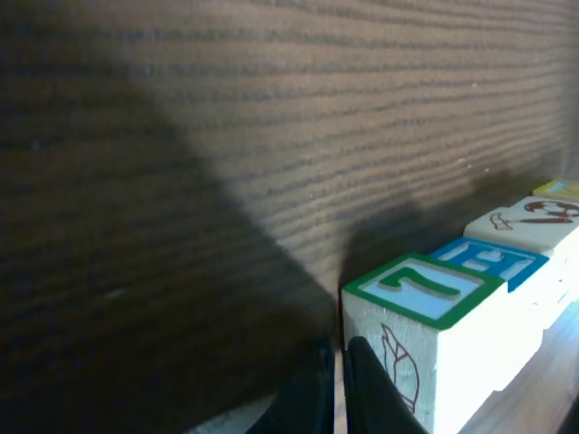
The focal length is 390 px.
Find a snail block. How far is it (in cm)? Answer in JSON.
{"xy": [425, 306], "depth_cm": 9.0}
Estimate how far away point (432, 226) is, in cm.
12.4
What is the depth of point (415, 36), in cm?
10.1
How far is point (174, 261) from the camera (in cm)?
6.7
